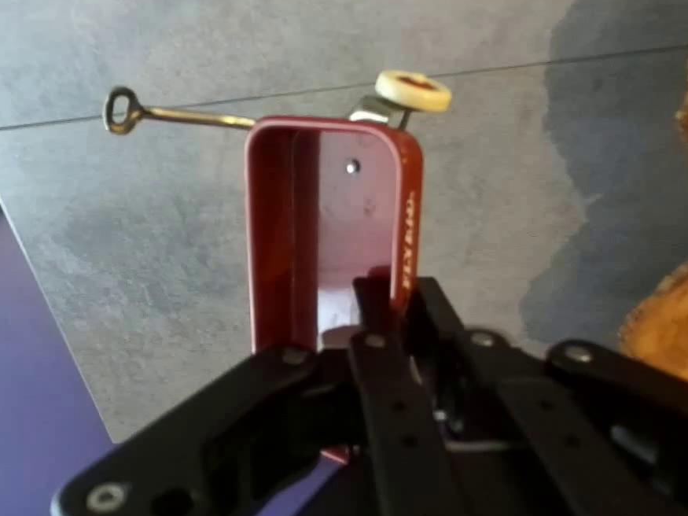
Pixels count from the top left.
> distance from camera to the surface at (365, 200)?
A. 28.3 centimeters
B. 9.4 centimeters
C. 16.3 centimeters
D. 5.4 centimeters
C.
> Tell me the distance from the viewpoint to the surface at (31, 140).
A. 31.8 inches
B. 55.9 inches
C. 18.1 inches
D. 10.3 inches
D.
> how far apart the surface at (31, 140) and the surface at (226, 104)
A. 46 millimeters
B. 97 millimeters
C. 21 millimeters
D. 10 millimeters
B.
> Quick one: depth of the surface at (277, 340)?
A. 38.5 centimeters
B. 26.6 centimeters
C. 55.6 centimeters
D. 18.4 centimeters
D.
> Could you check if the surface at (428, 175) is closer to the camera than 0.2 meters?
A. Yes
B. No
B.
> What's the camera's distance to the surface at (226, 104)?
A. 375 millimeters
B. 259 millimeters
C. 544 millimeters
B.
